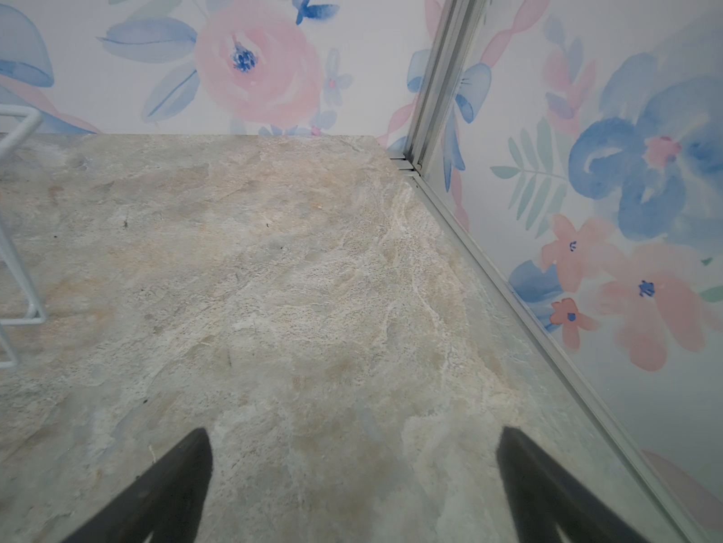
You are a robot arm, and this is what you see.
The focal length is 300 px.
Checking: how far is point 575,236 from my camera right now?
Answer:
roughly 30 centimeters
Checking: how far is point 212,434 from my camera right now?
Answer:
roughly 17 centimeters
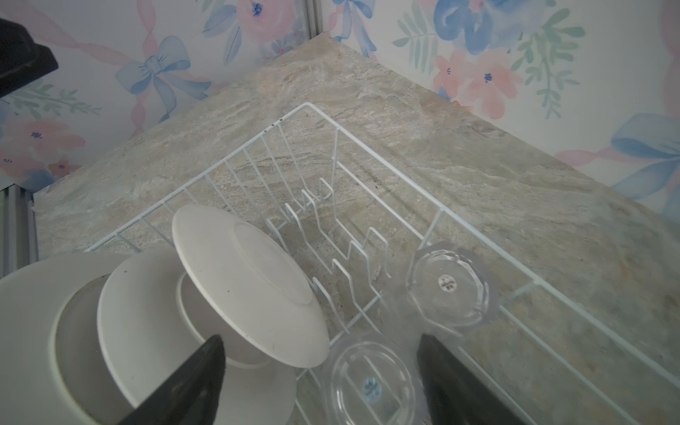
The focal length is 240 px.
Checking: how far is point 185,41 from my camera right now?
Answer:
roughly 50 centimeters
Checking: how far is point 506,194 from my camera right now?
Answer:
roughly 34 centimeters
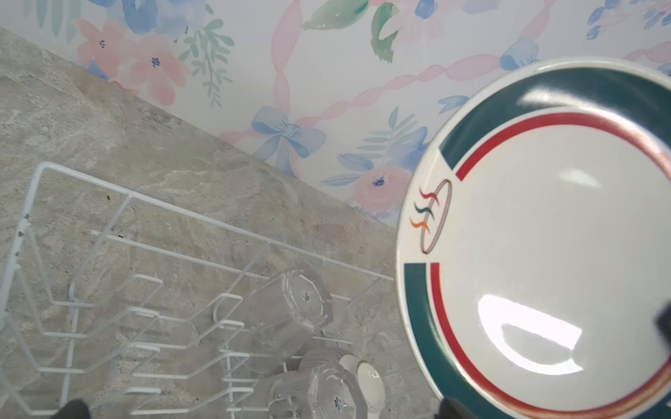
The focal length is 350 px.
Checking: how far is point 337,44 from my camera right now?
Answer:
roughly 53 centimeters
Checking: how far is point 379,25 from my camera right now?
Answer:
roughly 53 centimeters
